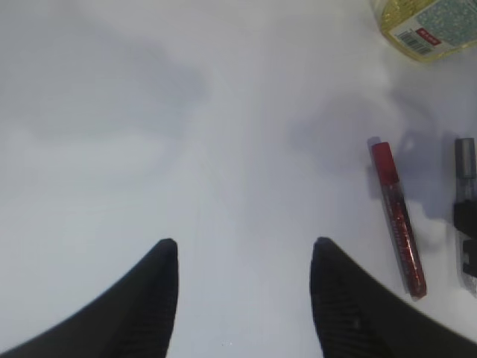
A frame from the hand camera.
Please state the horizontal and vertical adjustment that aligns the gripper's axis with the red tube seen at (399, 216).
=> 0.121 m right / 0.066 m down
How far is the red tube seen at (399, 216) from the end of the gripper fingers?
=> 0.205 m
